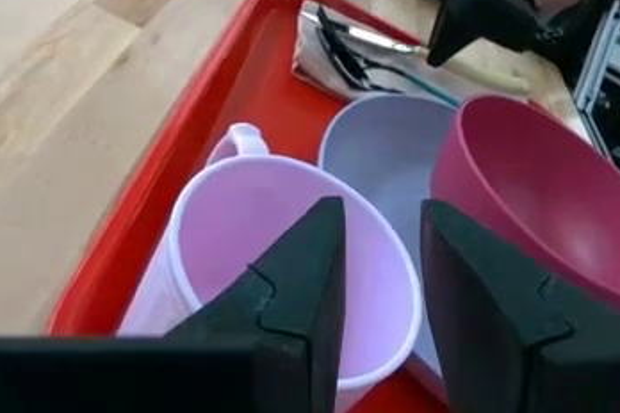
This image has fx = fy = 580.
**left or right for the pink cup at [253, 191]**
Left.

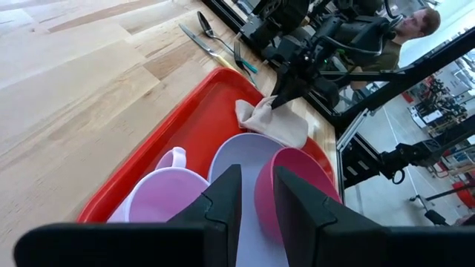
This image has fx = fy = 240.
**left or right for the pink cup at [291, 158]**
Right.

